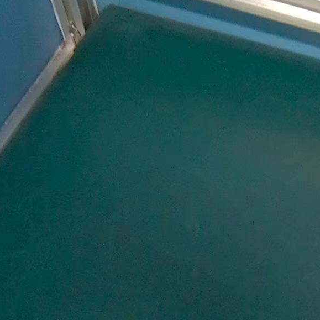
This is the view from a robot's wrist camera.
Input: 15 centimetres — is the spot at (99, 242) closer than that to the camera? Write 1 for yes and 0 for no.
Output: 0
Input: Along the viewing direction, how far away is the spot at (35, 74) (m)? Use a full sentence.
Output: The spot at (35, 74) has a depth from the camera of 0.425 metres.
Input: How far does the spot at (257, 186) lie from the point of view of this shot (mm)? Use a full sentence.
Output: In camera coordinates, the spot at (257, 186) has a depth of 309 millimetres.
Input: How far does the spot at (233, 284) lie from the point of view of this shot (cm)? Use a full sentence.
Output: In this image, the depth of the spot at (233, 284) is roughly 26.3 centimetres.
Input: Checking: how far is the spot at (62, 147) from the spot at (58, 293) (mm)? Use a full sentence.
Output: In the real scene, the spot at (62, 147) and the spot at (58, 293) are separated by 121 millimetres, point to point.
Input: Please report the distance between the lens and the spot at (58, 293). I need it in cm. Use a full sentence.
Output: In this image, the depth of the spot at (58, 293) is roughly 27.7 centimetres.
